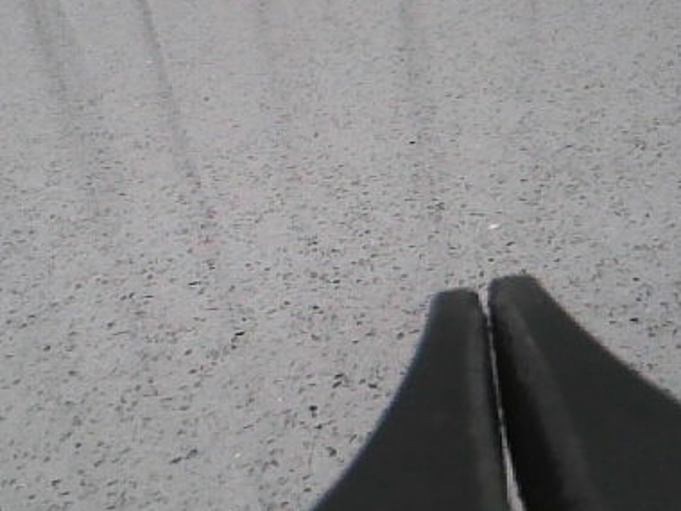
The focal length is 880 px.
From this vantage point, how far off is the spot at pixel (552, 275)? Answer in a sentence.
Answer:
The spot at pixel (552, 275) sits 11.0 in from the camera.
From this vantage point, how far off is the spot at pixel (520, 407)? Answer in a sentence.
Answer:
The spot at pixel (520, 407) sits 3.6 in from the camera.
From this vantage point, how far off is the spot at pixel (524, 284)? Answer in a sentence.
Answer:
The spot at pixel (524, 284) sits 4.3 in from the camera.
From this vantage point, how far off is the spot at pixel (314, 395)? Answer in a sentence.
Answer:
The spot at pixel (314, 395) sits 10.1 in from the camera.
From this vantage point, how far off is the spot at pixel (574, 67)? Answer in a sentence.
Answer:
The spot at pixel (574, 67) sits 16.2 in from the camera.
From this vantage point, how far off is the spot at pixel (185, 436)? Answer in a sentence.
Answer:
The spot at pixel (185, 436) sits 9.9 in from the camera.
